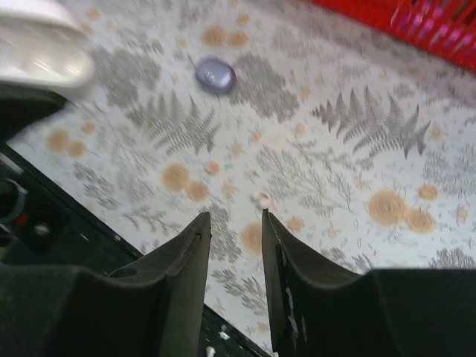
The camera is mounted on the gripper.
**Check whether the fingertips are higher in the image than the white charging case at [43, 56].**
No.

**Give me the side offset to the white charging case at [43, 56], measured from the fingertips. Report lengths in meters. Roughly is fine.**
Lining my fingers up with the white charging case at [43, 56] takes a sideways move of 0.09 meters to the left.

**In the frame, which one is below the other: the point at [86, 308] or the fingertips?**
In the frame, the point at [86, 308] is below the fingertips.

